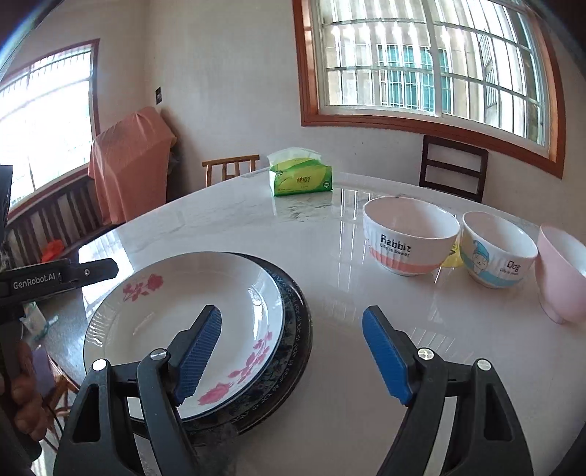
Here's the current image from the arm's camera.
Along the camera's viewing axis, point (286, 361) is 12.3 cm out.
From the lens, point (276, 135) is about 132.6 cm away.
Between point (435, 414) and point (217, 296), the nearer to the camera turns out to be point (435, 414).
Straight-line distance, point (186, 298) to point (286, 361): 12.2 cm.
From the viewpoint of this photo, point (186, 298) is 19.5 cm away.
